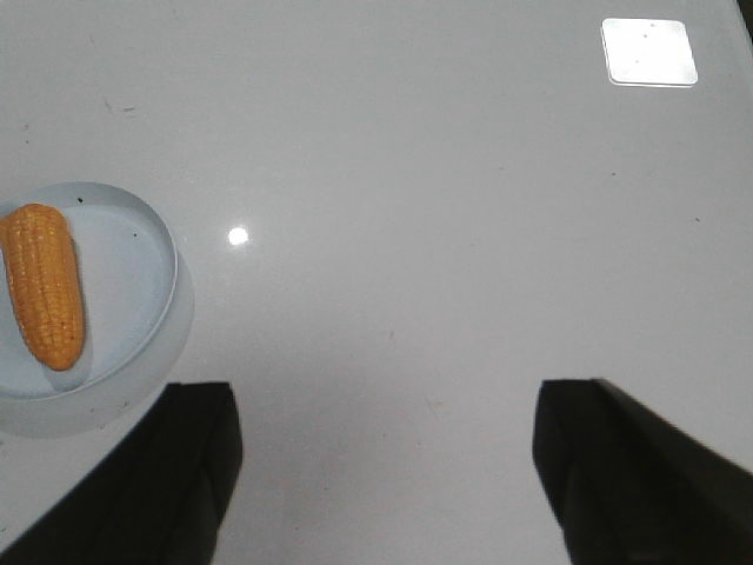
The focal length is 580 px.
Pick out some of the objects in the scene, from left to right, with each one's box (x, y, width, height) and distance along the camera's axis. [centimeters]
- orange corn cob: [0, 204, 84, 167]; 42.8 cm
- light blue plate: [0, 182, 180, 246]; 47.1 cm
- white square: [601, 18, 97, 69]; 58.0 cm

